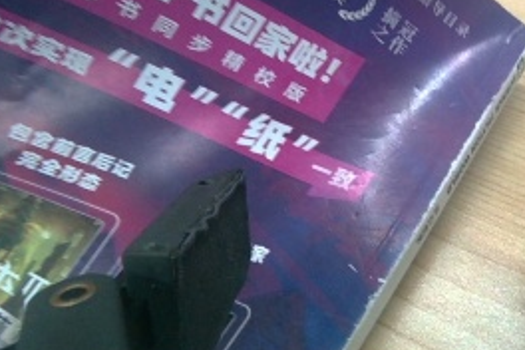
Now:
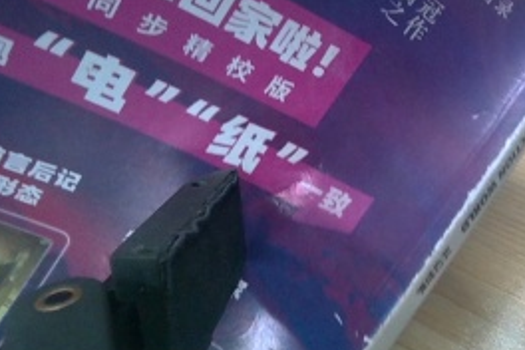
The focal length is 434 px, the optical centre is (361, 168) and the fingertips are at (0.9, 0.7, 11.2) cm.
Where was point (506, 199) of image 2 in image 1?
[483, 160]
